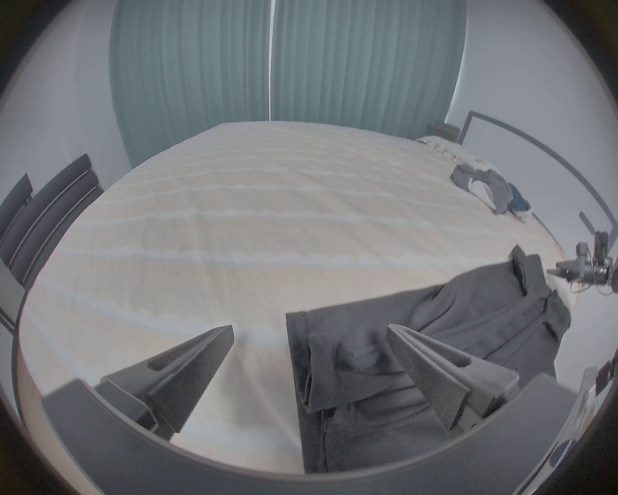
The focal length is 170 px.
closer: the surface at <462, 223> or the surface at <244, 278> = the surface at <244, 278>
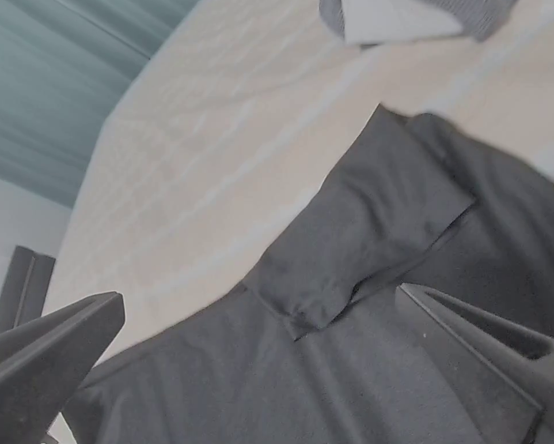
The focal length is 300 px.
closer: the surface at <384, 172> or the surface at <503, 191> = the surface at <503, 191>
